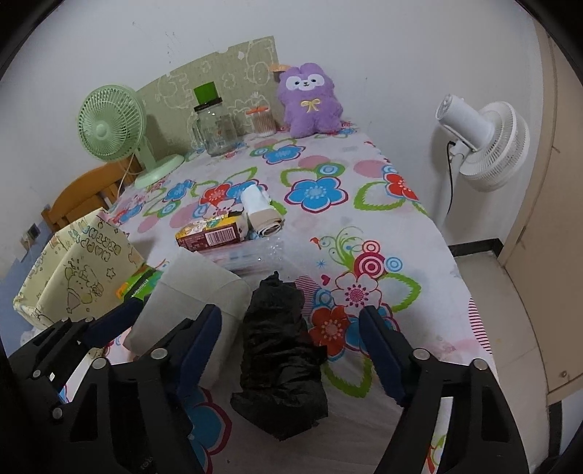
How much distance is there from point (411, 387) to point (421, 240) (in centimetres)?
16.7

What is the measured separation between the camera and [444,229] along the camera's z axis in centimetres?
82.9

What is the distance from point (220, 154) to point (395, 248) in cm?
46.5

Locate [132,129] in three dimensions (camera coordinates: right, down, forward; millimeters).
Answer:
(-369, -283, 374)

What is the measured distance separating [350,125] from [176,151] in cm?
54.2

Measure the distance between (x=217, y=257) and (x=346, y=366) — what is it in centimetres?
14.3

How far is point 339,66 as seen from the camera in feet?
1.445

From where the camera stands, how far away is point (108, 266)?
7.68 inches

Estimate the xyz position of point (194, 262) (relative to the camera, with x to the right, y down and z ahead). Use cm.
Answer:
(-6.8, 0.9, 15.0)

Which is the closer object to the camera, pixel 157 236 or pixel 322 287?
pixel 322 287

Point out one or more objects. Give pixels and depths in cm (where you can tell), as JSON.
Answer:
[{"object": "pouch", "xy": [190, 295], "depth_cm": 13.8}, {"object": "rolled cloth", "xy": [261, 212], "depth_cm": 25.2}, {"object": "clear plastic pack", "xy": [248, 255]}, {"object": "white floor fan", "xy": [485, 146]}, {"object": "crumpled black plastic bag", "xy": [284, 357], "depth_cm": 11.9}]

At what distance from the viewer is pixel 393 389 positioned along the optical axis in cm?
6.6

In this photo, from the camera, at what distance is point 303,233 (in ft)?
0.754

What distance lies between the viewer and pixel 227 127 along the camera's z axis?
18.28 inches

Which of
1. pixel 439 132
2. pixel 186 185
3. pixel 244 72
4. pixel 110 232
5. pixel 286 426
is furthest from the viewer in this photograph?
pixel 439 132

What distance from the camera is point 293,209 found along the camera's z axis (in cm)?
26.4

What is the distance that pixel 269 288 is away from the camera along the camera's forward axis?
151 millimetres

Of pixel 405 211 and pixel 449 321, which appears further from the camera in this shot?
pixel 405 211
